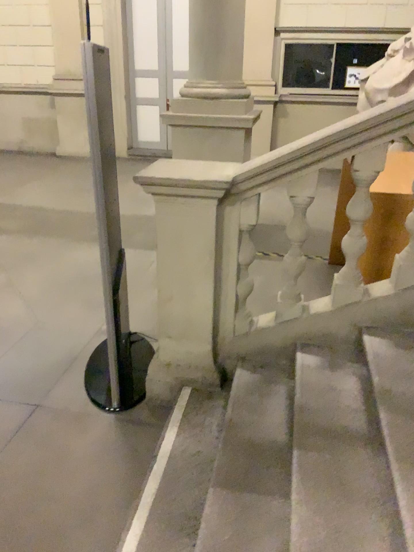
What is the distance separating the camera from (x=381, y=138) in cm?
196

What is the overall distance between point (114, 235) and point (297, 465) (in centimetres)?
176

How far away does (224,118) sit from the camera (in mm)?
4297

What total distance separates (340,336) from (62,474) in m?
1.48

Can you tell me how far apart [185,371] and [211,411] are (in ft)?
0.97

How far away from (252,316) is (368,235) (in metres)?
0.92

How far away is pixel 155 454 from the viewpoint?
2.19m

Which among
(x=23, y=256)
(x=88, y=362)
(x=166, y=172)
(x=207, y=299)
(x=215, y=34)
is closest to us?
(x=166, y=172)

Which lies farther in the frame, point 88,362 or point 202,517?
point 88,362

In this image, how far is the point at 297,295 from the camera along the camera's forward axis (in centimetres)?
364

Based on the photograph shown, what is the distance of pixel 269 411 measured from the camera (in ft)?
6.78

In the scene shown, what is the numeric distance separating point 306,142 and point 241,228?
1.64ft

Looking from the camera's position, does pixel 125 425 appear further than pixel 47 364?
No

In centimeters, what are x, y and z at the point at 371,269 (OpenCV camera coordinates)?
(102, 0, 286)

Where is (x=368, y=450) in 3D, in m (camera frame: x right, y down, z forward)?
(0.59, 0.66, 1.68)

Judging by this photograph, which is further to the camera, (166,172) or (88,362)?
(88,362)

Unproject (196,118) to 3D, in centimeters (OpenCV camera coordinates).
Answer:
(-9, -143, 435)

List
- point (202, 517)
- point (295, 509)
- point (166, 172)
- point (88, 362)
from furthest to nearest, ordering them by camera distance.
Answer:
point (88, 362) > point (166, 172) > point (202, 517) > point (295, 509)

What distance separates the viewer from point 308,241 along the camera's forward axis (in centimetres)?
473

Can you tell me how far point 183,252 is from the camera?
7.36ft

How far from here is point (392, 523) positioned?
4.60 feet

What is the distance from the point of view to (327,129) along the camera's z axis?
1980 mm

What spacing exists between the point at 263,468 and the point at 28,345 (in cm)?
192
